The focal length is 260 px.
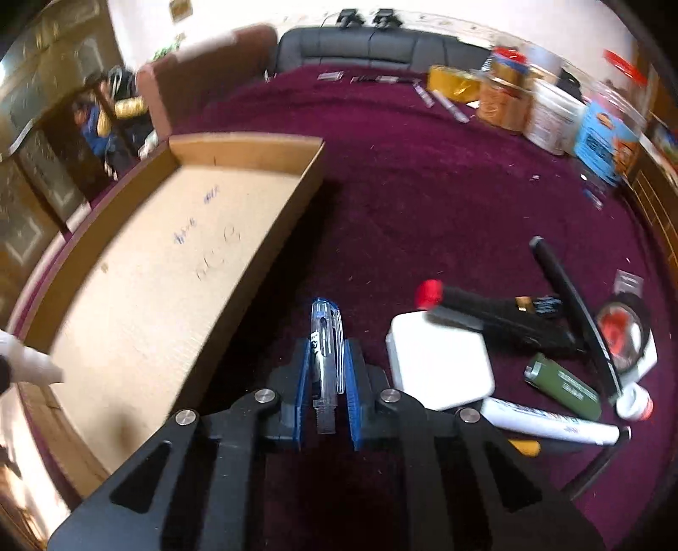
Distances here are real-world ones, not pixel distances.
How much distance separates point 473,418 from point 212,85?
1.555 m

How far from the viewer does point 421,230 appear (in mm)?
180

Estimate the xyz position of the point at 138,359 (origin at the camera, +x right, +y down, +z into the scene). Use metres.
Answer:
(-0.125, 0.054, 0.136)

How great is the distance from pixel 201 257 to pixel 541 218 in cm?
30.2

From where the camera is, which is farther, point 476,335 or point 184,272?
point 184,272

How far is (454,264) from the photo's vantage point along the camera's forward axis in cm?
16.2

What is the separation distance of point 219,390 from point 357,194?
174mm

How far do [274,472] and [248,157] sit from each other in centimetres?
24.9

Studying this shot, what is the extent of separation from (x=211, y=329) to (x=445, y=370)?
10.5 centimetres

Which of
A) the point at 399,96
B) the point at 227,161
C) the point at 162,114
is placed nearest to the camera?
the point at 227,161

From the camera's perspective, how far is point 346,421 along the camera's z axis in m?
0.117

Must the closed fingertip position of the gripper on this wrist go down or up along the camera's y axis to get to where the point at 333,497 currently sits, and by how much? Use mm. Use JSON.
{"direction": "down", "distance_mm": 71}

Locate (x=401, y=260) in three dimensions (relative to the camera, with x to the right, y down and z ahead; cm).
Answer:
(5.0, -1.2, 16.7)

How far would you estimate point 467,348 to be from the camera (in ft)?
0.351

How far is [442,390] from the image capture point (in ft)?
0.311

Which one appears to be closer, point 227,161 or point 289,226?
point 289,226

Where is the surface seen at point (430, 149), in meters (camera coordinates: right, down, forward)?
(0.114, -0.140, 0.242)

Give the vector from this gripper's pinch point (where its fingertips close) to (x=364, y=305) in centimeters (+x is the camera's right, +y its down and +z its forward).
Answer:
(2.2, -2.0, 2.2)

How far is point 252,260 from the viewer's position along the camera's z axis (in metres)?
0.130

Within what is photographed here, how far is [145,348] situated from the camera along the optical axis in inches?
5.50

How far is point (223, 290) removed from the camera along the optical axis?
0.161 meters

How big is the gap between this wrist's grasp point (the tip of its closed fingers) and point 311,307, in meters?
0.032

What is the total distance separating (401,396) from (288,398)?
0.037 m

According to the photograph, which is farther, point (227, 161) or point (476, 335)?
point (227, 161)

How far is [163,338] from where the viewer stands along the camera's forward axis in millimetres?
144

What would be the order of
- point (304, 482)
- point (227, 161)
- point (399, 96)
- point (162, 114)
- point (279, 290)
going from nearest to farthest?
point (304, 482), point (279, 290), point (227, 161), point (399, 96), point (162, 114)

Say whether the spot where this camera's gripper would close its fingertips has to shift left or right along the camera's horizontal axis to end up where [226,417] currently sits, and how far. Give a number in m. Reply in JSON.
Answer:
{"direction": "left", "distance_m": 0.033}
